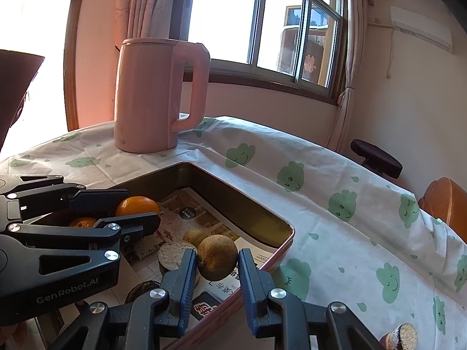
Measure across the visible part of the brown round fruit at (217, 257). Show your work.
Real size ~ 2.8 cm
Edge pixels: (217, 235), (217, 281)
Apparent size = 281 - 235 = 46 px
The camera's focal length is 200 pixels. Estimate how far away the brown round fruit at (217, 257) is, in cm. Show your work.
Depth = focal length * real size / apparent size = 200 * 2.8 / 46 = 12.2 cm
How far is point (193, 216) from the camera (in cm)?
22.2
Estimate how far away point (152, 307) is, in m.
0.069
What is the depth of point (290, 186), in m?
0.293
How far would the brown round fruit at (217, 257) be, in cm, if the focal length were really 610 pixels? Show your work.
Depth = focal length * real size / apparent size = 610 * 2.8 / 46 = 37.1 cm
